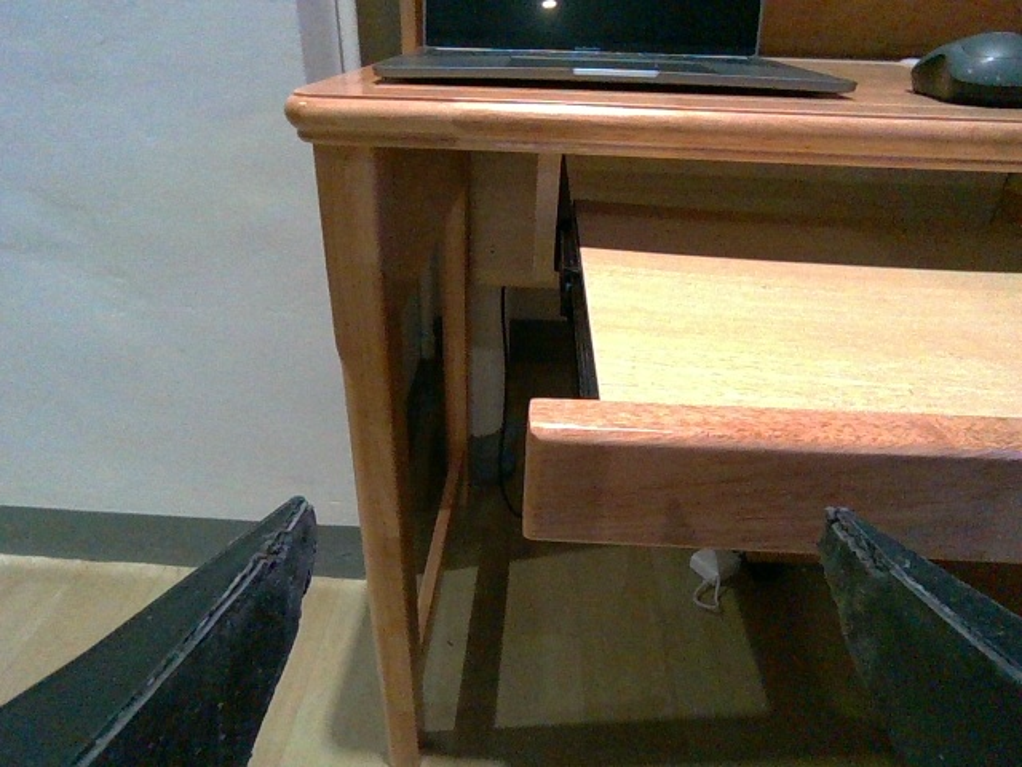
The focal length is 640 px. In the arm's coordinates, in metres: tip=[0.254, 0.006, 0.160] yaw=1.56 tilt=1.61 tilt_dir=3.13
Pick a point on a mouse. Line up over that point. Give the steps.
Mouse: at (974, 71)
Going straight down, the gripper lands at: (545, 741)
Error right in the picture ≈ 0.262 m
Error up in the picture ≈ 0.336 m
Picture right, in the arm's axes = (cos(yaw), sin(yaw)) = (cos(1.56), sin(1.56)) = (0.011, 1.000)
Picture up, in the arm's axes = (-sin(yaw), cos(yaw)) = (-1.000, 0.011)
Move = error right × picture right + error up × picture up = 0.262 × (0.011, 1.000) + 0.336 × (-1.000, 0.011) = (-0.333, 0.266) m
Target = tip + move = (0.254, 0.006) + (-0.333, 0.266) = (-0.079, 0.272) m
Length of the move = √((-0.333)² + 0.266²) = 0.426 m
Already lined up (within 0.02 m)? 0.426 ≥ 0.02, so no
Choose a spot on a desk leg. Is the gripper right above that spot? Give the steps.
Desk leg: at (392, 203)
Going straight down, the gripper lands at: (545, 741)
Error right in the picture ≈ -0.084 m
Error up in the picture ≈ 0.338 m
Picture right, in the arm's axes = (cos(yaw), sin(yaw)) = (cos(1.56), sin(1.56)) = (0.011, 1.000)
Picture up, in the arm's axes = (-sin(yaw), cos(yaw)) = (-1.000, 0.011)
Move = error right × picture right + error up × picture up = -0.084 × (0.011, 1.000) + 0.338 × (-1.000, 0.011) = (-0.339, -0.080) m
Target = tip + move = (0.254, 0.006) + (-0.339, -0.080) = (-0.085, -0.074) m
Length of the move = √((-0.339)² + (-0.080)²) = 0.348 m
Lined up (within 0.02 m)? 0.348 ≥ 0.02, so no
